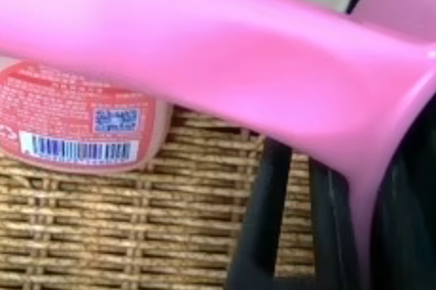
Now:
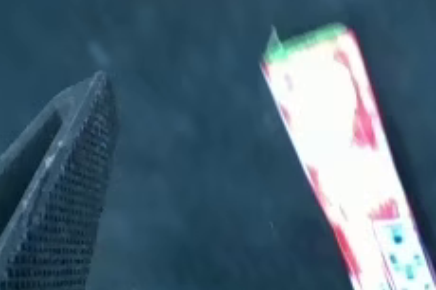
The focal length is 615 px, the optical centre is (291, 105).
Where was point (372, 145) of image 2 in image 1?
out of view
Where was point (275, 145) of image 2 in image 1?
out of view
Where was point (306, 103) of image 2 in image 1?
out of view
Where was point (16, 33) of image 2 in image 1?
out of view
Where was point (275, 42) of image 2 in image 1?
out of view
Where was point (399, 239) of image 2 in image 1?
out of view
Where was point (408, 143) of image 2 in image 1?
out of view
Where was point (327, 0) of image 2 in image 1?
out of view
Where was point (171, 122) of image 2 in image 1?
out of view
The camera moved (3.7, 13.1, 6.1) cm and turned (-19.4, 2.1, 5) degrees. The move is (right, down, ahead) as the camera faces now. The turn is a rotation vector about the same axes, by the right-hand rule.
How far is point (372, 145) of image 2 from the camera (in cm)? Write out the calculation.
Same point in image 1: out of view, so can't triangulate
Estimated depth ≈ 19.5 cm
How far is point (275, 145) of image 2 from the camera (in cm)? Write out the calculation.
Same point in image 1: out of view, so can't triangulate
Estimated depth ≈ 20.7 cm
